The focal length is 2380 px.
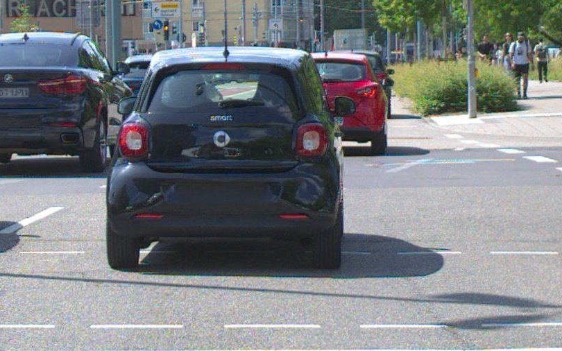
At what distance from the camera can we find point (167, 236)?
1596 cm

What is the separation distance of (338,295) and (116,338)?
2.42 metres

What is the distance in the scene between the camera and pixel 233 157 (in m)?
15.9

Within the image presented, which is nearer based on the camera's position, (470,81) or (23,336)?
(23,336)

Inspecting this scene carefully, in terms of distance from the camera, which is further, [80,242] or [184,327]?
[80,242]

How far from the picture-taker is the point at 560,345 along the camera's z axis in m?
12.4

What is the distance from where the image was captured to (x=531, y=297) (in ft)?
49.0

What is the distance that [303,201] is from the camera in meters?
15.9

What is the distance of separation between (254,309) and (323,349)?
1.97 m

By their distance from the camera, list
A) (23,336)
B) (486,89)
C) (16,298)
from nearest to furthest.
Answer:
(23,336) → (16,298) → (486,89)

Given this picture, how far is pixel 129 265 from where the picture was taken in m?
16.2

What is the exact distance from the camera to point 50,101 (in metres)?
27.3

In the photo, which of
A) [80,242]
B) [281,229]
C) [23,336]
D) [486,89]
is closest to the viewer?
[23,336]

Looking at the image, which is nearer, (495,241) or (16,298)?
(16,298)

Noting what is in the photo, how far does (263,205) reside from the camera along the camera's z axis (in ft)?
52.5

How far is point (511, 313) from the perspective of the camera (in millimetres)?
14081

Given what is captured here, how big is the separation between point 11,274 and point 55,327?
3166mm

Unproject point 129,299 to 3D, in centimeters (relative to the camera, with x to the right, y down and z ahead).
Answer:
(-95, 76, 1481)

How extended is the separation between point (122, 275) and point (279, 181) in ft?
4.20

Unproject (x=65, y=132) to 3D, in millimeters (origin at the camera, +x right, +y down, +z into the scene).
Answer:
(-2496, -497, 27522)

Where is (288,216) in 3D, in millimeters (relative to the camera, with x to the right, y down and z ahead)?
(54, 271, 15854)

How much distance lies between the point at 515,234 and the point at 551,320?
5.94m

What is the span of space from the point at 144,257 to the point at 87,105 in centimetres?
1175
